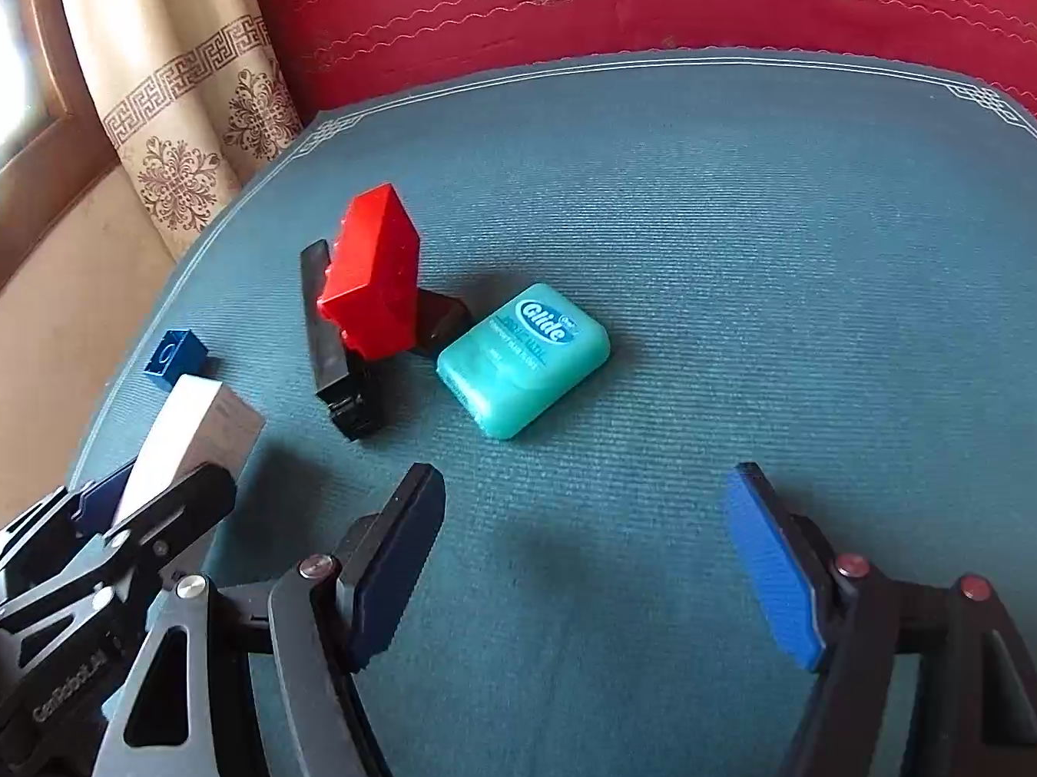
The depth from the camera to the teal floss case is 145 mm.
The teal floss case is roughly 49 mm across.
